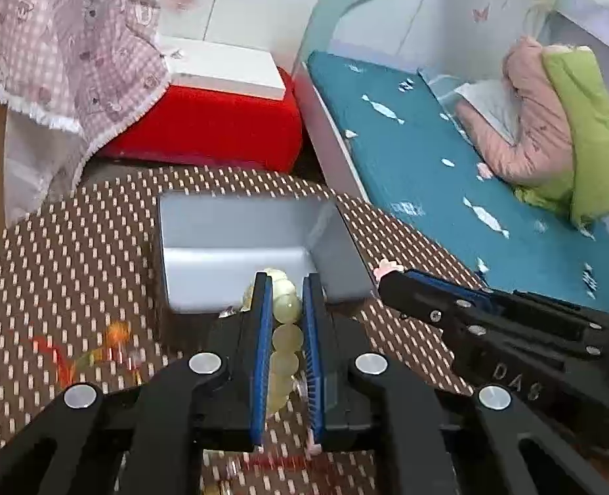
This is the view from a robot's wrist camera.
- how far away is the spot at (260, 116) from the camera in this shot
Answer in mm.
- around 1250 mm
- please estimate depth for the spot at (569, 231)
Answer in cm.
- around 119.7 cm
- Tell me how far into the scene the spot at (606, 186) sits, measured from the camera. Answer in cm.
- around 108.4 cm
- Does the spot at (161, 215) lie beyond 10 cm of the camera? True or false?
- true
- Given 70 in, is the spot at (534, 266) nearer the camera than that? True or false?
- true
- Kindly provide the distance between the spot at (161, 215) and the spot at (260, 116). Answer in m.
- around 1.072 m
